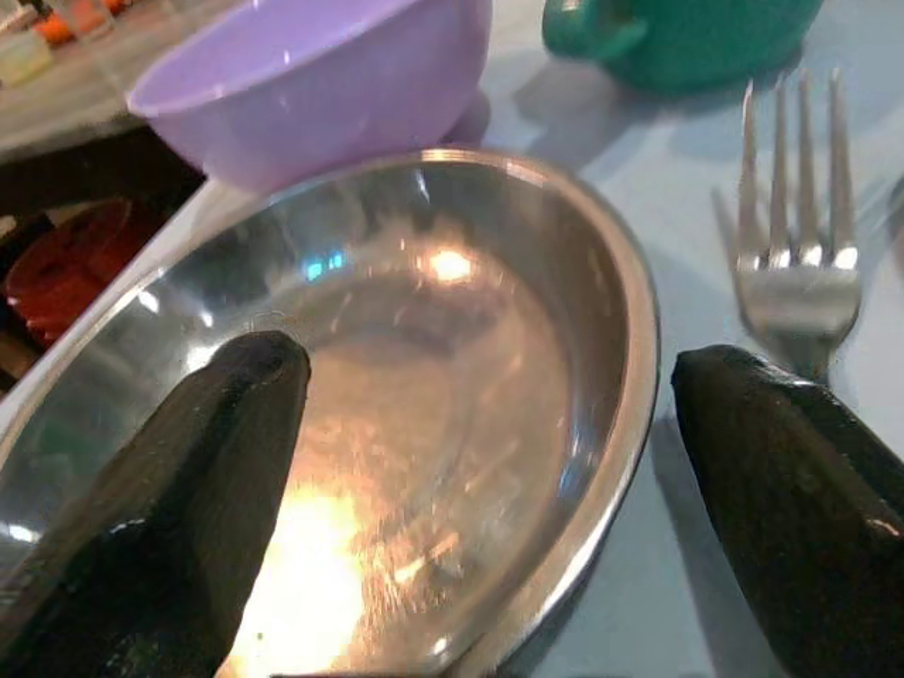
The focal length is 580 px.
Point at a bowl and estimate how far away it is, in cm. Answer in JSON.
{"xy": [290, 91], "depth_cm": 16.2}
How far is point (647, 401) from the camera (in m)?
0.088
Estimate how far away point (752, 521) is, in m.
0.075
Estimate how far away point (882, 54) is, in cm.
17.3
